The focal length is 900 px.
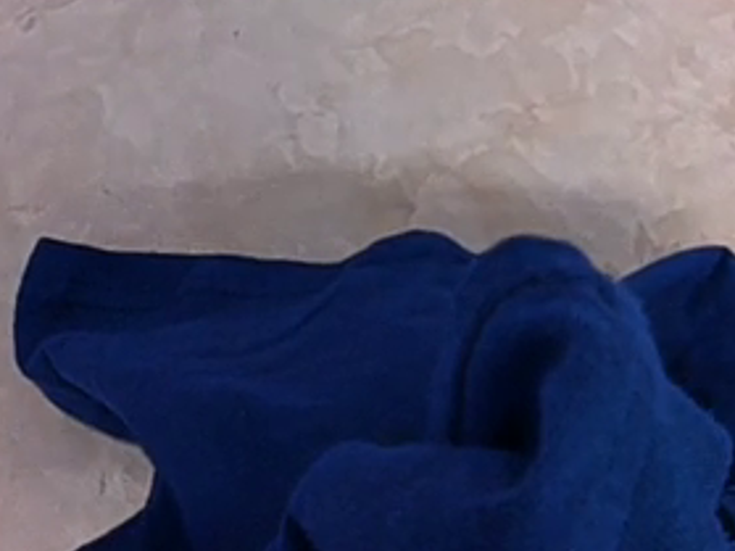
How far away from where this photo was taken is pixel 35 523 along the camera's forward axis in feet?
0.867

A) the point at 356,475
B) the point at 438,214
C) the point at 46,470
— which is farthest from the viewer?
the point at 438,214

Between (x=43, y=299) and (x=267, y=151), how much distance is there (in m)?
0.087

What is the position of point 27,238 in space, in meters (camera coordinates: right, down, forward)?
(-0.109, -0.010, 0.283)

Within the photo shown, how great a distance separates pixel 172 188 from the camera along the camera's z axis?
0.961ft

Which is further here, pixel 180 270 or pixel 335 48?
pixel 335 48

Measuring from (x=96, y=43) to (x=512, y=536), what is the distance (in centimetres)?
26.6

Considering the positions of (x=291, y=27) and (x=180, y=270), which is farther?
(x=291, y=27)

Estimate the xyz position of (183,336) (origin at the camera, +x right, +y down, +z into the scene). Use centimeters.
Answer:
(-5.4, 1.8, 26.9)

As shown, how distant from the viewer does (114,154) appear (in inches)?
11.54

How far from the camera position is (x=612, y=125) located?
1.053ft

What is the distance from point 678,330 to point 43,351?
19.8 cm

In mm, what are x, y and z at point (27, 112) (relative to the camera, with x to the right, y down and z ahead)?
(-114, -52, 291)

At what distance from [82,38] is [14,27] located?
0.084ft

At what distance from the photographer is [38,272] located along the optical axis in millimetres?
273

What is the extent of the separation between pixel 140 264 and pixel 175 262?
0.011 meters

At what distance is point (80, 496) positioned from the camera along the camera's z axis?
268 mm

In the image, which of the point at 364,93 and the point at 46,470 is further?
the point at 364,93

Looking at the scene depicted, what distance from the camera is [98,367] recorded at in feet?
0.861

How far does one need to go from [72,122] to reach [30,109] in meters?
0.016

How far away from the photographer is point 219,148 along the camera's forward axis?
29.9cm

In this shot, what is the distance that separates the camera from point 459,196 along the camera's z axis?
307 mm

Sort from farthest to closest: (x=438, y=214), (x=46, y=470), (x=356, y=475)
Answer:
(x=438, y=214)
(x=46, y=470)
(x=356, y=475)
